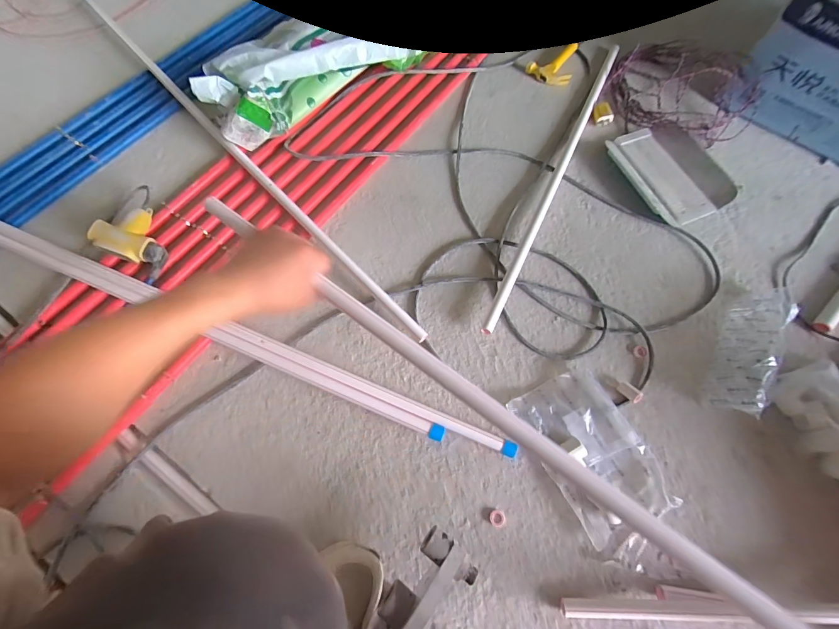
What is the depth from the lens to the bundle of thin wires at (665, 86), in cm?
79.9
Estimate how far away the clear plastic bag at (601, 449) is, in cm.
54.4
